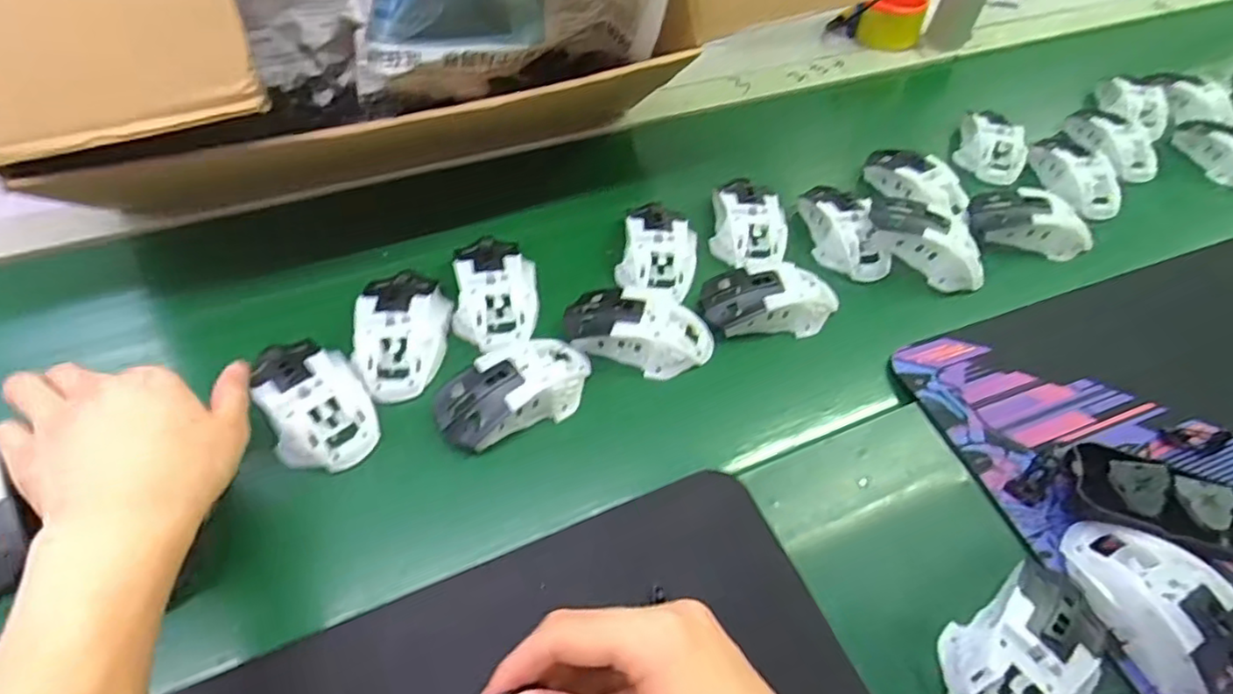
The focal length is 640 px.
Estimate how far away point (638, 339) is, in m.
0.482
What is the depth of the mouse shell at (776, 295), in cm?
52.4
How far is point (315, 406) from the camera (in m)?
0.428
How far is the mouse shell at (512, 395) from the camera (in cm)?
45.9
